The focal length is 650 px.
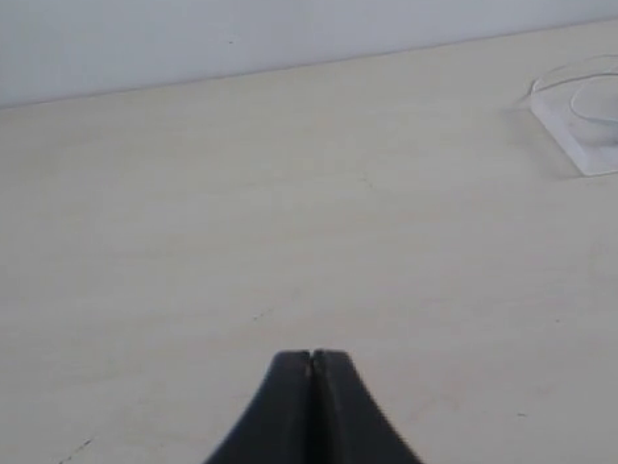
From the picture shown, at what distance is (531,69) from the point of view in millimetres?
597

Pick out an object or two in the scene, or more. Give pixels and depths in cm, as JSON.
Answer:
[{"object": "case", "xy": [604, 150], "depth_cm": 47.5}]

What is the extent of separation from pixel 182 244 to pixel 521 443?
252mm

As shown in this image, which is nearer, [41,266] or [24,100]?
[41,266]

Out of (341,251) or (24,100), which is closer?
(341,251)

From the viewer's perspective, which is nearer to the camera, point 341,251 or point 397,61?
point 341,251

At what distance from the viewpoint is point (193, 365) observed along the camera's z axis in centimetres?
35.6

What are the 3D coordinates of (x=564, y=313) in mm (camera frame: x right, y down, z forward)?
(139, 44, 354)

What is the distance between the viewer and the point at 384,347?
1.148 feet

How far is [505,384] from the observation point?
1.056ft

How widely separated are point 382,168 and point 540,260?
14.8 cm

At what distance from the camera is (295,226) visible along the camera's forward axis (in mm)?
447

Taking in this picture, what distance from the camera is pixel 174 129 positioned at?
0.585 m

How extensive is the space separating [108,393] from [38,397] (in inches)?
1.50

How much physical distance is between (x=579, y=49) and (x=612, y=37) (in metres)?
0.042

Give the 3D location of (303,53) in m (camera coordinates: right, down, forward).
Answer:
(-0.005, -0.181, 0.657)

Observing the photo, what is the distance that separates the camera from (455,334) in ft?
1.153

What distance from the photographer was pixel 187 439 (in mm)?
318
